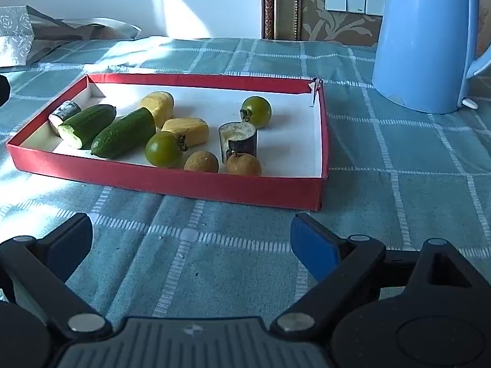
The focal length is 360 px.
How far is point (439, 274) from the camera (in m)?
0.072
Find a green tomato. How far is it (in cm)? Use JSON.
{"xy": [254, 111], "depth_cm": 37.7}
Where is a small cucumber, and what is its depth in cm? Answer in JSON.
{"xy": [129, 132], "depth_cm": 35.7}
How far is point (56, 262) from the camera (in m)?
0.094
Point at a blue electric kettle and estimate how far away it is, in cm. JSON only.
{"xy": [426, 61], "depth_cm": 38.6}
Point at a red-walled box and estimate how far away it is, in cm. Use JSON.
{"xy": [294, 145], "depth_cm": 36.1}
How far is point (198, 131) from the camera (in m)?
0.364
